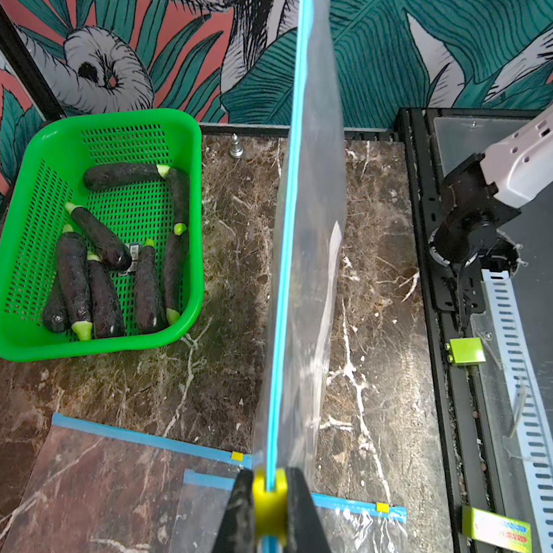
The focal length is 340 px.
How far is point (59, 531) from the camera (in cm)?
39.4
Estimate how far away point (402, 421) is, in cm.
43.3
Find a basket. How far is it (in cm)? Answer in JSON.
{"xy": [91, 349], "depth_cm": 38.4}
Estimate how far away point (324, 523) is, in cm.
38.9
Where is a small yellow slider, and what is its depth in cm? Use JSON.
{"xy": [268, 506], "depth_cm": 7.8}
